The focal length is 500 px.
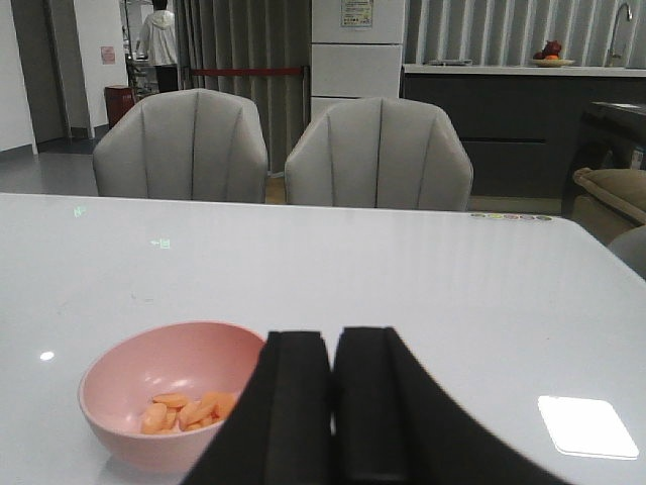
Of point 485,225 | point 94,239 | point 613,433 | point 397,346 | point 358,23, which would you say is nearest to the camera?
point 397,346

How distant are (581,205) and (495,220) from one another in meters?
0.875

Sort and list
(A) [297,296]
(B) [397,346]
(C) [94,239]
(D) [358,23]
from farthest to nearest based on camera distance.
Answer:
(D) [358,23] > (C) [94,239] > (A) [297,296] > (B) [397,346]

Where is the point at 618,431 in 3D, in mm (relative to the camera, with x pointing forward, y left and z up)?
(390, -232, -156)

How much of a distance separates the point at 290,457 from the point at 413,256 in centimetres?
65.8

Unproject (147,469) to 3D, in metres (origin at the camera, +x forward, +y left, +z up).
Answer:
(0.310, 0.107, -0.147)

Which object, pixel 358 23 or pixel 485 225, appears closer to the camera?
pixel 485 225

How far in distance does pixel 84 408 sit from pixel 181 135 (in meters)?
1.194

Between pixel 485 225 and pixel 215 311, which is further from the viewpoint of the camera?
pixel 485 225

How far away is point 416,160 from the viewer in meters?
1.302

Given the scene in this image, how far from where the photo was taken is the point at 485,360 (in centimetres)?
47.8

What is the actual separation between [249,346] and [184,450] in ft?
0.374

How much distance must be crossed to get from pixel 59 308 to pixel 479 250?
0.563 m

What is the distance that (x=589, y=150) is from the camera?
194.9cm

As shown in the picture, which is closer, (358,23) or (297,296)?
(297,296)

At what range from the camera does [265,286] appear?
0.616 metres

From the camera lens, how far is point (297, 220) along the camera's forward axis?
0.853 metres

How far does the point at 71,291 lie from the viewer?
59.5cm

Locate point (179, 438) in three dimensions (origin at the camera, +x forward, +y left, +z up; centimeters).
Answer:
(29.6, 8.3, -12.2)

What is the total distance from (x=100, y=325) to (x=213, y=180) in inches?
36.30

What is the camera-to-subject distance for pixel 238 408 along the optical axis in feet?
0.277

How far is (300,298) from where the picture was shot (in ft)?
1.932

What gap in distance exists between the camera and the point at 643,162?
5.222 feet
